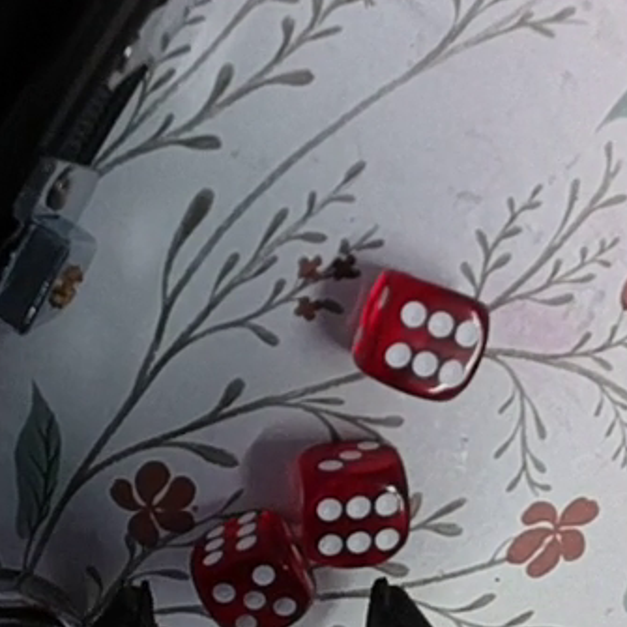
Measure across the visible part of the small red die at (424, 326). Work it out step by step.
Real span ≈ 1.5 cm
Endpoints: (401, 390), (439, 286)
Apparent span = √((439 − 401)² + (390 − 286)²) = 111 px
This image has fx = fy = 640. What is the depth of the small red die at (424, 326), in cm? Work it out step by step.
Depth = focal length × real span / apparent span = 640 × 1.5 / 111 = 8.6 cm
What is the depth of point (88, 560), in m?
0.11
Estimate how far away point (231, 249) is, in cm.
9.9
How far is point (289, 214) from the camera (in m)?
0.10
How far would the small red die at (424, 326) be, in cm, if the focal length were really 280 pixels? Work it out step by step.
Depth = focal length × real span / apparent span = 280 × 1.5 / 111 = 3.8 cm
